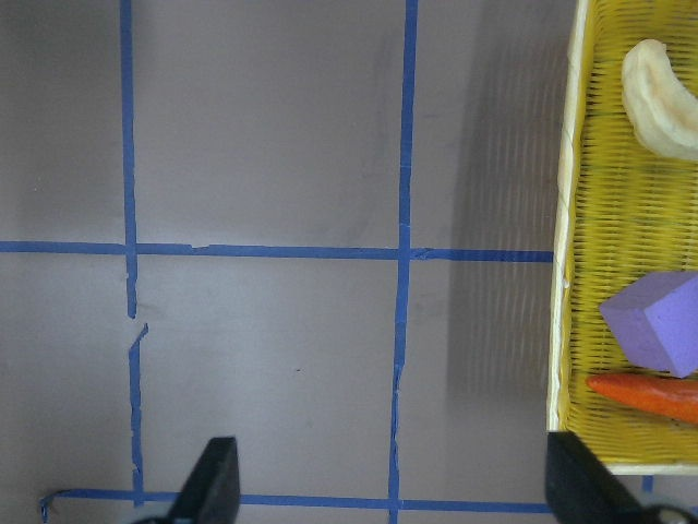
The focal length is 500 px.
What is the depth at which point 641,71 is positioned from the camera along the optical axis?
1.272ft

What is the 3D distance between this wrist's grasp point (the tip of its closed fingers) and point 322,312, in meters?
0.303

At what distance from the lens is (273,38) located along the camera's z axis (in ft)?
1.409

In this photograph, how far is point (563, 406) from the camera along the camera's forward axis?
1.358 feet

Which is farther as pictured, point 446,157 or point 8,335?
point 8,335

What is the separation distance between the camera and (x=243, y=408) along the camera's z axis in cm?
47.4

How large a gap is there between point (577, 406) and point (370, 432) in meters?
0.188

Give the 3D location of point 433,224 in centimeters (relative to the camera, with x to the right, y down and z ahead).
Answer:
(6.9, -3.0, 44.7)

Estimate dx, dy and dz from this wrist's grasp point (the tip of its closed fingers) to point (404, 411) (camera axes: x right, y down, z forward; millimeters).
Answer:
(34, 82, 310)

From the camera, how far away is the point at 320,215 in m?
0.448

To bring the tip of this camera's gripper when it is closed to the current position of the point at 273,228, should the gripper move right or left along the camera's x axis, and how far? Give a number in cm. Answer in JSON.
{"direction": "left", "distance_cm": 8.4}

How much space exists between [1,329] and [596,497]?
0.524 metres

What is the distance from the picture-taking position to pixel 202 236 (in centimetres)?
45.2

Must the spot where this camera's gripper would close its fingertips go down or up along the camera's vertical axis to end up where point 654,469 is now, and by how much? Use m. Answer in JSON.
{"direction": "down", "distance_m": 0.105}

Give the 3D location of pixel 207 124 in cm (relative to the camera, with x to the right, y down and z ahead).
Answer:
(-12.9, -11.6, 44.0)

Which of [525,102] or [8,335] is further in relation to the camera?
[8,335]

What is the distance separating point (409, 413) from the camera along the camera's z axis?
470mm

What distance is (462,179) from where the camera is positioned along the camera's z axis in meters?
0.442

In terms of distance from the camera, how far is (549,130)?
436mm

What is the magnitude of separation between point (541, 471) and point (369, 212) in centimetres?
29.2

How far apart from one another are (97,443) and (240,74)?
14.59 inches

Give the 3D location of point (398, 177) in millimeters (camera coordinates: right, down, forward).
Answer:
(38, -71, 443)

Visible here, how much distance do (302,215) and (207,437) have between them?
0.754 ft

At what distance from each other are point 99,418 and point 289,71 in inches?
14.47
